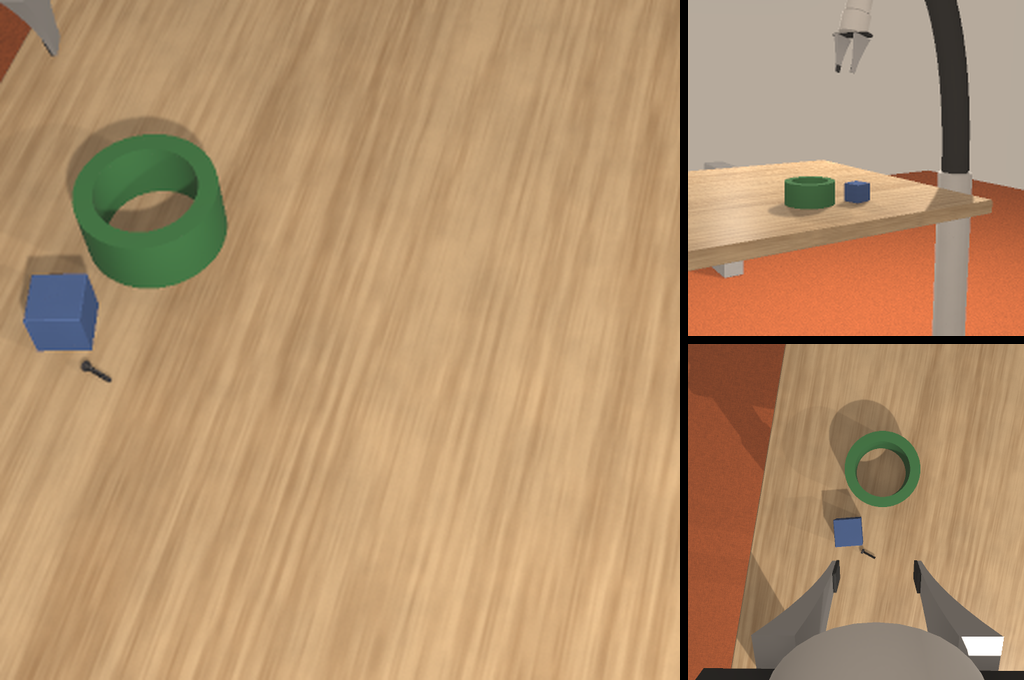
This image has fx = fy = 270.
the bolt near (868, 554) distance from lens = 16 in
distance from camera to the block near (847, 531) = 15 in
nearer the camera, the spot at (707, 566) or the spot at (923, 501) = the spot at (923, 501)
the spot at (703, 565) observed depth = 56 in
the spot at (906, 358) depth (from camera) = 16 in
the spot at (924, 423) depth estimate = 16 in
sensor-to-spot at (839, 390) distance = 16 in
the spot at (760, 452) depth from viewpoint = 54 in
